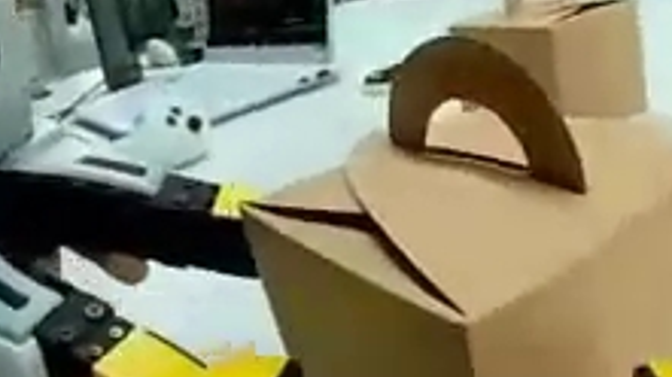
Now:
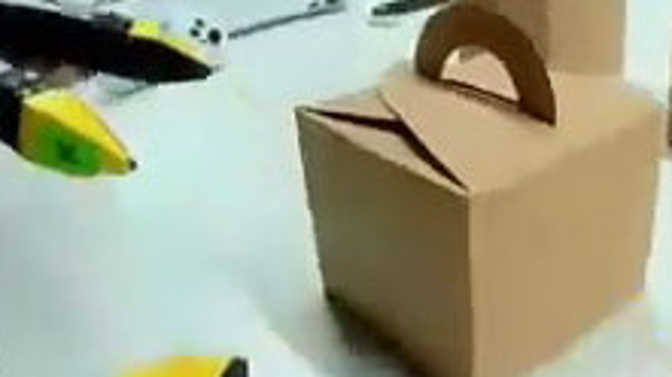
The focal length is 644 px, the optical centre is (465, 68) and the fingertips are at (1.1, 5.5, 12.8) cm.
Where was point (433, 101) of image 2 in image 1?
[414, 180]
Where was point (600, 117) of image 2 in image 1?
[643, 171]
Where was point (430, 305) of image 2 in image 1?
out of view
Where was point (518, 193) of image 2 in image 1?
[550, 292]
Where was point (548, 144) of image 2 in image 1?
[584, 219]
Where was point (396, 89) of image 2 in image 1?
[366, 169]
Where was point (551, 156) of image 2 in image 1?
[596, 234]
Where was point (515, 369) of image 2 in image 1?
out of view
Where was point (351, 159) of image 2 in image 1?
[311, 271]
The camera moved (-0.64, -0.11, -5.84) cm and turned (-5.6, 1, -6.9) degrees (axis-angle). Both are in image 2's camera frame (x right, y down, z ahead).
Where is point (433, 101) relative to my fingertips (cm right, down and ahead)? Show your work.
In image 1: (414, 180)
Lens distortion: small
Without the rotation = (414, 180) rotated by (5.6, -1, 6.9) degrees = (394, 109)
Disparity in x = 394 - 433 = -39 px
Pixels from centre = 394 - 465 = -71 px
Depth = (focal length * move right - pixels from centre * move ahead) / disparity = (644 * (-0.64) - (-71) * (-5.84)) / (-39) = (-412.16 - 414.64) / (-39) = -826.8 / (-39) = 21.2 cm
Right of the camera = (x - centre x) * depth / focal length = (433 - 465) * 21.2 / 644 = -1.1 cm
Down from the camera = (y - centre y) * depth / focal length = (101 - 68) * 21.2 / 644 = 1.1 cm
From the fingertips = (right, down, depth) - fingertips = (-1.1, 1.1, 21.2) - (1.1, 5.5, 12.8) = (-2.2, -4.4, 8.4) cm
Between the fingers? no
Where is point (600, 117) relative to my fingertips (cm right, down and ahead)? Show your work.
In image 1: (643, 171)
Lens distortion: too large to triangulate
Depth ~ 20.8 cm
Right of the camera = (x - centre x) * depth / focal length = (600 - 465) * 20.8 / 644 = 4.4 cm
Down from the camera = (y - centre y) * depth / focal length = (117 - 68) * 20.8 / 644 = 1.6 cm
From the fingertips = (right, down, depth) - fingertips = (4.4, 1.6, 20.8) - (1.1, 5.5, 12.8) = (3.3, -3.9, 8.0) cm
Between the fingers? no
